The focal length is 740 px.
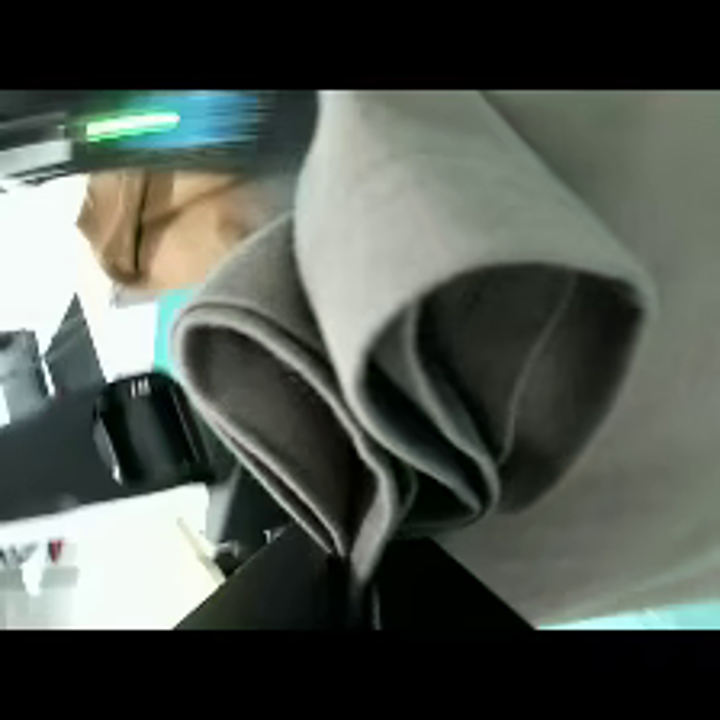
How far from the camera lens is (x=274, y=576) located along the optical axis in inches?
4.78

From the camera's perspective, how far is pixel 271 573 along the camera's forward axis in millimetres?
123
